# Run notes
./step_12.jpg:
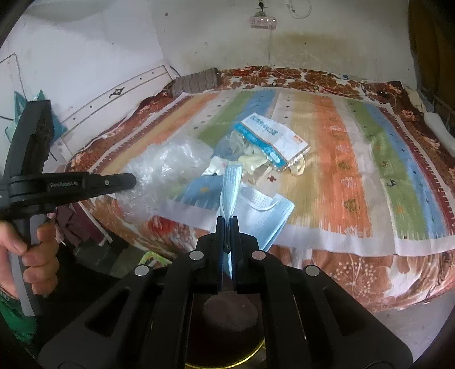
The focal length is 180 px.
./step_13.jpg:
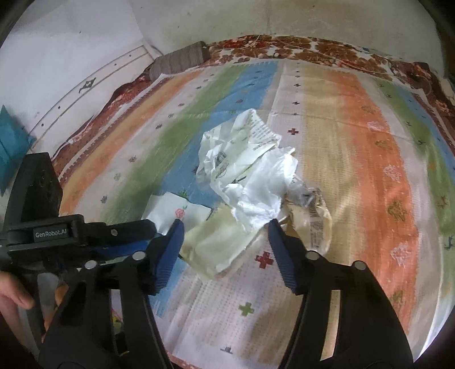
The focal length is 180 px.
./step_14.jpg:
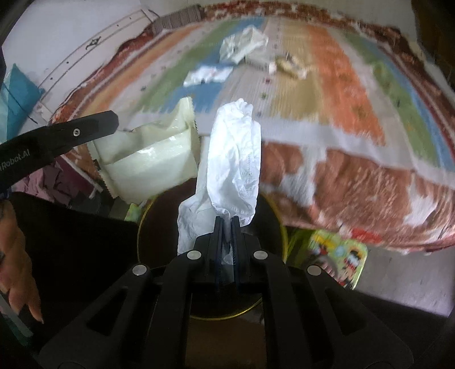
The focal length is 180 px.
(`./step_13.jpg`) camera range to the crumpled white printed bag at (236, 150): 9.1 inches
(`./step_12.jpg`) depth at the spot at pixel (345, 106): 25.3 inches
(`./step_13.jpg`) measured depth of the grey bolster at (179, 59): 32.1 inches
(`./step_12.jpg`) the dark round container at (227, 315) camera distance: 14.3 inches
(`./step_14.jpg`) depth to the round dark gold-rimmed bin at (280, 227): 9.2 inches
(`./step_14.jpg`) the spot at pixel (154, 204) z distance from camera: 11.6 inches
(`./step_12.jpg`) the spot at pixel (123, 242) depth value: 35.7 inches
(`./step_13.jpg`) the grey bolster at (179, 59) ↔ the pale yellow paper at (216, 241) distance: 40.9 inches
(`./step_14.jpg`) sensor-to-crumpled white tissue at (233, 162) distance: 5.0 inches
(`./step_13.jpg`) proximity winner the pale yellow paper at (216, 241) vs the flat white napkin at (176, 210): The pale yellow paper
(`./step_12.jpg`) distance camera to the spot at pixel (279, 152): 14.9 inches
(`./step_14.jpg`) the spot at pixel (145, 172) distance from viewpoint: 4.9 inches
